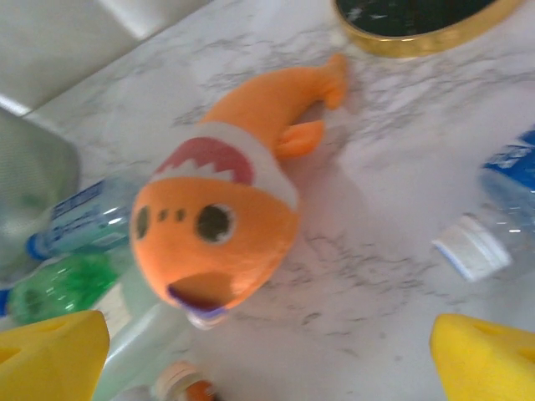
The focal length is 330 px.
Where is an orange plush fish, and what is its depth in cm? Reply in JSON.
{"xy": [216, 212], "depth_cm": 19.0}
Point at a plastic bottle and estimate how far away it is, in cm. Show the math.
Position in the image: (89, 220)
Edge pixels: (75, 195), (103, 251)
Span in pixels = sqrt((103 - 75)^2 + (251 - 195)^2) = 63 px
Physical span: about 6.0 cm
Depth = focal length * physical span / span in pixels = 330 * 6.0 / 63 = 31.4 cm
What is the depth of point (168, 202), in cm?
20.0
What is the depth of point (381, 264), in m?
0.221
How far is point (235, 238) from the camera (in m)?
0.187
